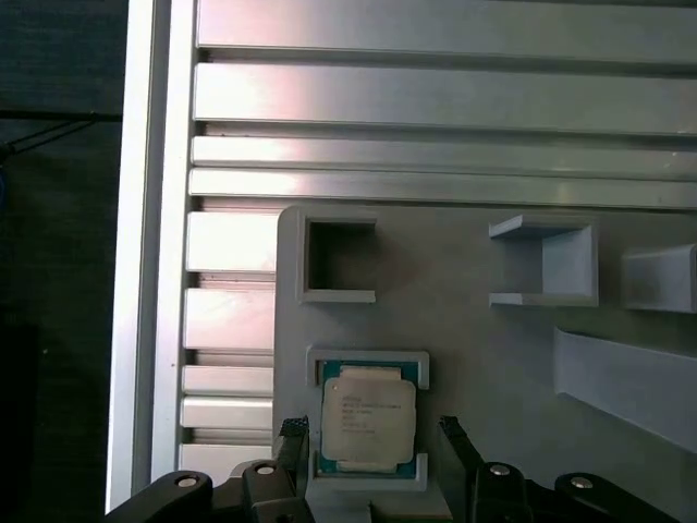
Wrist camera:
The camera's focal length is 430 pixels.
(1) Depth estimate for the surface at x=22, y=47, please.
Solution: Approx. 1.095 m
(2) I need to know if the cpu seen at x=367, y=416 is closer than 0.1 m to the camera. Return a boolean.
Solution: False
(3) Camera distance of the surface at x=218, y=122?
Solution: Approx. 0.230 m
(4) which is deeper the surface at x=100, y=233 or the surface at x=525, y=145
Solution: The surface at x=100, y=233
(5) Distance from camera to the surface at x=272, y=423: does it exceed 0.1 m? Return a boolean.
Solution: True
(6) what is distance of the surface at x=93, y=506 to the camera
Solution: Approx. 1.032 m
